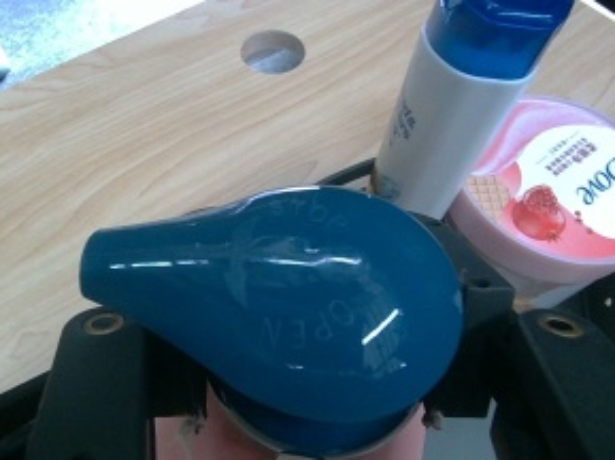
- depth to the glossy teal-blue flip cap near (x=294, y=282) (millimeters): 70
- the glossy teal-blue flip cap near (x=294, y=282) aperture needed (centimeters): 3.5
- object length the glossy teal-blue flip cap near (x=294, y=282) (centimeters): 5.8
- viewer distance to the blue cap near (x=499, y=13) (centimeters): 12.2
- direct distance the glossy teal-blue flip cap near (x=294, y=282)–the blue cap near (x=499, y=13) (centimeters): 10.2
